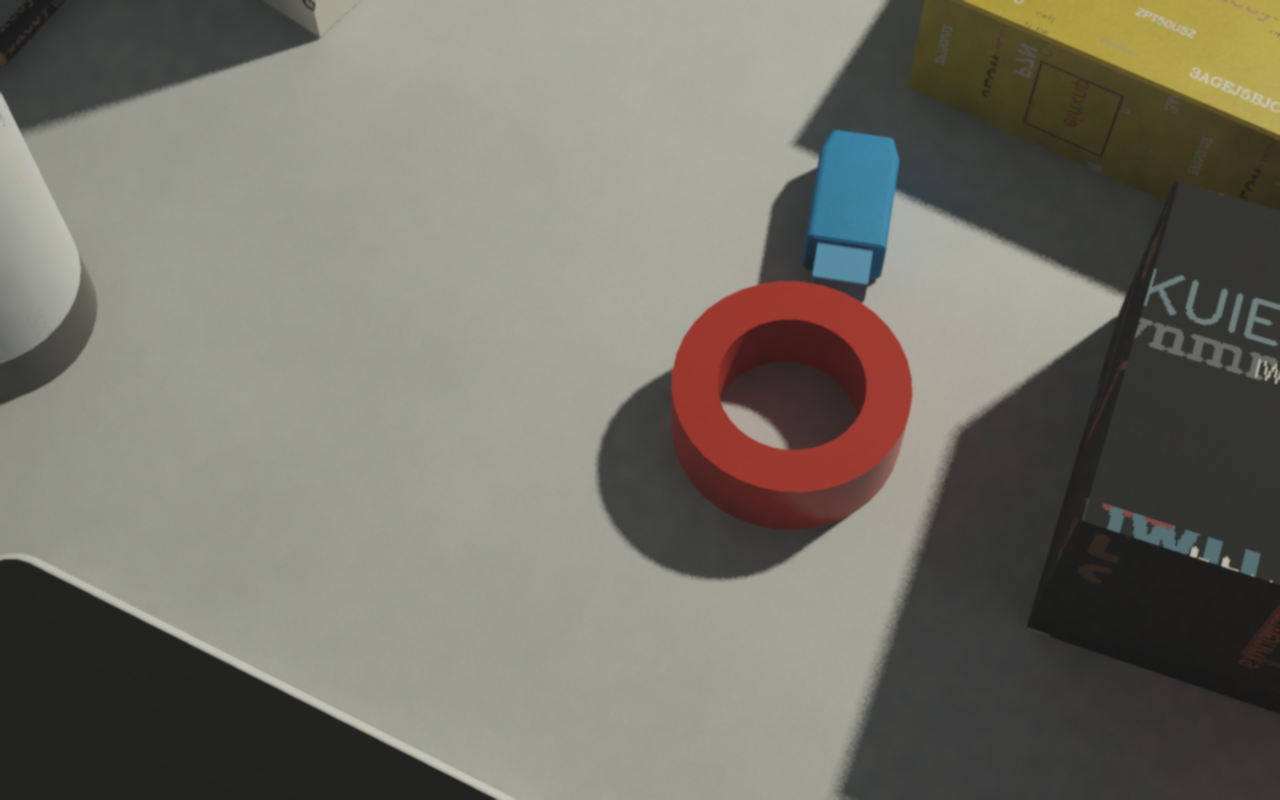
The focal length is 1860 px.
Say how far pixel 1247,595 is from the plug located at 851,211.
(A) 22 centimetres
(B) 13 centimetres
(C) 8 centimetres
(B)
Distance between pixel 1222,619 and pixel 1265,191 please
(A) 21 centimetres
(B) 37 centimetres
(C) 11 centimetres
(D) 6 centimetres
(C)
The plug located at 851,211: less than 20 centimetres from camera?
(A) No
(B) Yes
(A)
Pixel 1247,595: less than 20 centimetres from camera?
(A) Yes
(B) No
(B)
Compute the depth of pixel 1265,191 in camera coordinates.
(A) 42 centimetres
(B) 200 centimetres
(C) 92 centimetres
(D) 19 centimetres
(A)
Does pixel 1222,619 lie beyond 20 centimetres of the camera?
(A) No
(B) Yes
(B)
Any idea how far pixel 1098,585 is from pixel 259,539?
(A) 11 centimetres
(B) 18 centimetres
(B)
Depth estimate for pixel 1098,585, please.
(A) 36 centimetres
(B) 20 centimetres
(A)
